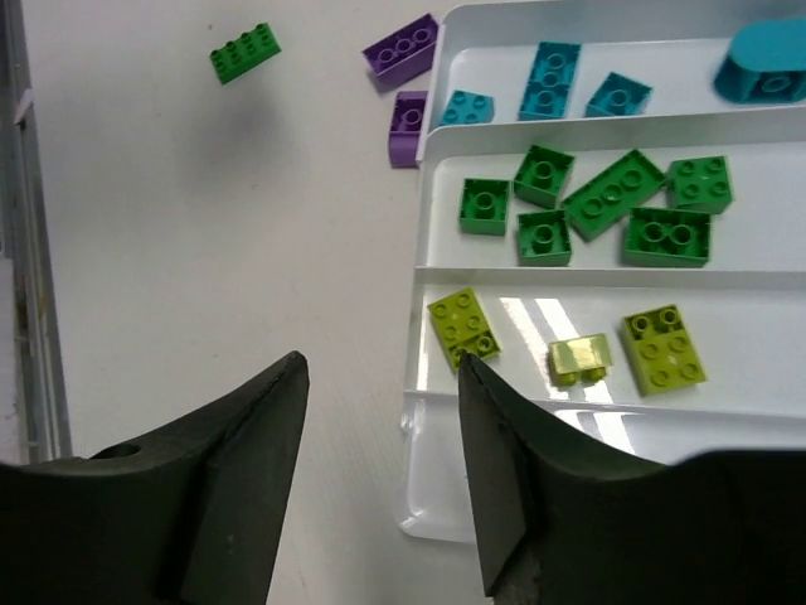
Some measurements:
Q1. check: width of the small green brick seen at (x=485, y=198) < 64 mm?
[A] No
[B] Yes
A1. B

Q2. What's the 3D distance the small green lego seen at (x=457, y=315) to the small green brick seen at (x=485, y=198)?
[A] 56 mm
[B] 85 mm
A2. B

Q3. Which one is less deep in the scene, the purple brick seen at (x=401, y=56) or the small green brick seen at (x=485, y=198)?
[A] the small green brick
[B] the purple brick
A3. A

Q4. what depth is the small green lego seen at (x=457, y=315) at
[A] 318 mm
[B] 218 mm
A4. A

